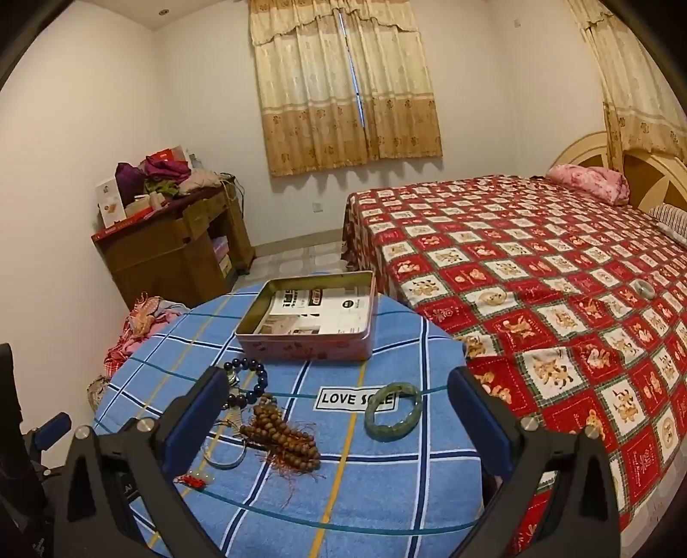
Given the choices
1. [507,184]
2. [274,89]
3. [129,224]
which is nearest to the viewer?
[129,224]

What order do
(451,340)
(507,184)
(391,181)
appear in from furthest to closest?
(391,181) > (507,184) > (451,340)

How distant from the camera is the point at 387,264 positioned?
0.629 m

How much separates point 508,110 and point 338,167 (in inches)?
74.03

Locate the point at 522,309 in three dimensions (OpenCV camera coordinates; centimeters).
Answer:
(29.9, 2.6, 34.4)

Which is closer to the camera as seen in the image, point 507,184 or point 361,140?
point 507,184

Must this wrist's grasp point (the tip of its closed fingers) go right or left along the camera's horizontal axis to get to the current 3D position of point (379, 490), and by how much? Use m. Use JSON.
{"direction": "right", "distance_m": 0.038}

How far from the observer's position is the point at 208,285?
1346mm

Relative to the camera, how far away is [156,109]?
1423 mm

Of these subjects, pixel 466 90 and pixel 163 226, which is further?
pixel 466 90

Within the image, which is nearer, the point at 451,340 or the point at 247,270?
the point at 451,340

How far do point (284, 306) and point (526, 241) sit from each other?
64.2cm

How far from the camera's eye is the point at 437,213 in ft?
2.789

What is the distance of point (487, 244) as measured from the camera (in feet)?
1.852

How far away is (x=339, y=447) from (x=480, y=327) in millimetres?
263

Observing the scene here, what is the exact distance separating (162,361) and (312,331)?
286 mm

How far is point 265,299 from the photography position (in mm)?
473

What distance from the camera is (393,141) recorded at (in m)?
1.889

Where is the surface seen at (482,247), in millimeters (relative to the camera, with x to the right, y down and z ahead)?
(353, -111, 555)

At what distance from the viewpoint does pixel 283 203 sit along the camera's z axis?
7.162 feet

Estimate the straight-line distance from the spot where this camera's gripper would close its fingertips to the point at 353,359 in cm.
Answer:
21.8

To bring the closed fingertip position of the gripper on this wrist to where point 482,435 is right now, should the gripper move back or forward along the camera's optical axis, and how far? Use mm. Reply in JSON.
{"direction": "back", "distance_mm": 57}

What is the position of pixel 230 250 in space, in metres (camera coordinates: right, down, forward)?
(-0.836, -0.343, 1.954)

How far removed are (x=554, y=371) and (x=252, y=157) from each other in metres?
2.319

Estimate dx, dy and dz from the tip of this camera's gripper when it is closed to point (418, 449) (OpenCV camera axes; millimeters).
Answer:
(78, 112, 80)

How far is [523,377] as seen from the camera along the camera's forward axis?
0.829ft

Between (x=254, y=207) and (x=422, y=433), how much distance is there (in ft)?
7.503
